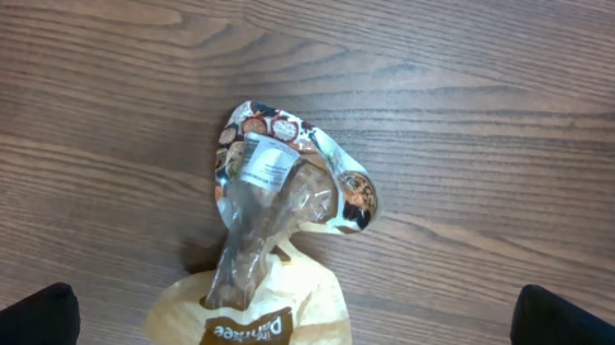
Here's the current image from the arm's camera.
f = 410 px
> Does the white printed label at 268,161 appear on the right-hand side relative to the gripper? (yes/no)
No
> am i left of the snack packet at 249,321
(yes/no)
No
> Would moving the gripper 30 cm in its pointing direction leave it still before the snack packet at 249,321? (yes/no)
No
> Give the along-axis distance from the fingertip plane to the white printed label at 268,161. In cm, please. No need to be exact. Use a full sentence.
Counting only the direction the gripper points, the white printed label at 268,161 is ahead of the jaw tips by 19 cm.
